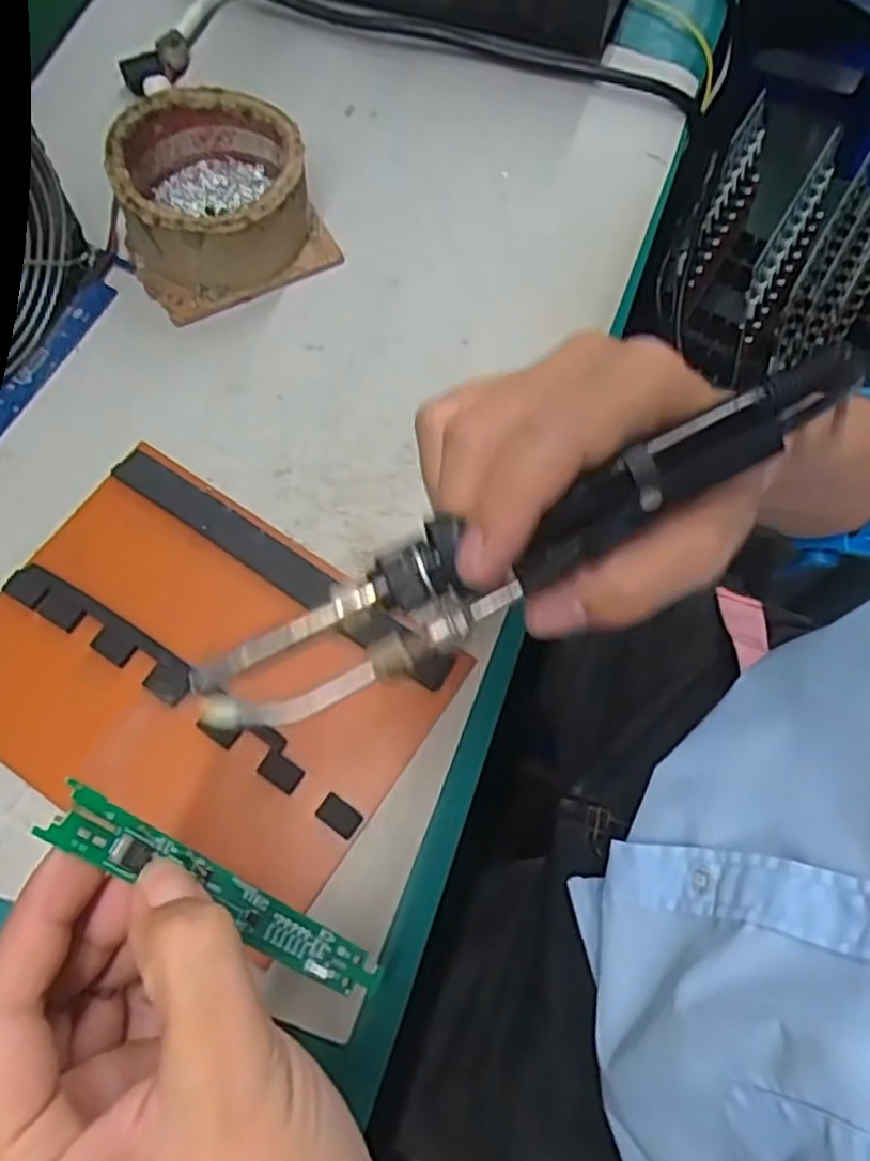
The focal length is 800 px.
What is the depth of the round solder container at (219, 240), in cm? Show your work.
Opposite edges: (175, 87), (249, 301)
Physical size ≈ 10.3 cm
Size in pixels = √((249 - 175)² + (301 - 87)²) = 226 px
Depth = focal length · physical size / size in pixels = 800 · 10.3 / 226 = 36.5 cm
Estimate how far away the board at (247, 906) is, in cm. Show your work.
Opposite edges: (65, 813), (377, 974)
Physical size ≈ 9.6 cm
Size in pixels = √((377 - 65)² + (974 - 813)²) = 351 px
Depth = focal length · physical size / size in pixels = 800 · 9.6 / 351 = 21.9 cm
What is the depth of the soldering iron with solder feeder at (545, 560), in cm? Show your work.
Opposite edges: (202, 723), (842, 347)
Physical size ≈ 20.9 cm
Size in pixels = √((842 - 202)² + (723 - 347)²) = 742 px
Depth = focal length · physical size / size in pixels = 800 · 20.9 / 742 = 22.5 cm
